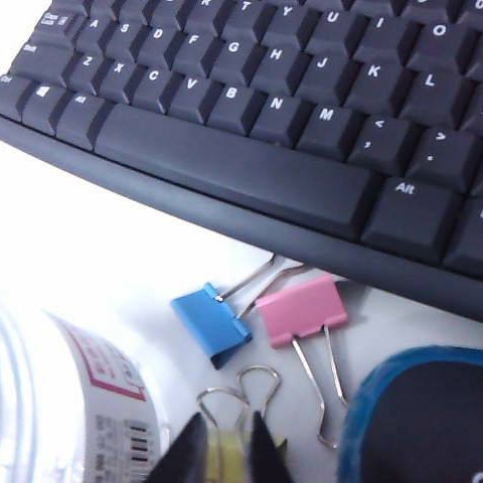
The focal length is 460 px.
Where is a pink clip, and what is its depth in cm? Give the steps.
Location: (298, 311)
Edges: (265, 324), (340, 298)
Apparent size = sqrt((340 - 265)**2 + (324 - 298)**2) = 79 px
Physical size ~ 2.5 cm
Depth = focal length * physical size / apparent size = 460 * 2.5 / 79 = 14.6 cm
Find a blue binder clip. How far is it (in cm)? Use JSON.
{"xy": [219, 329], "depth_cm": 14.7}
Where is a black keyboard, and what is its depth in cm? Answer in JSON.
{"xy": [395, 145], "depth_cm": 14.2}
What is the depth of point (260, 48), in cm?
17.4
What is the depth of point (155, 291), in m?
0.168
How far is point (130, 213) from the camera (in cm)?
18.8
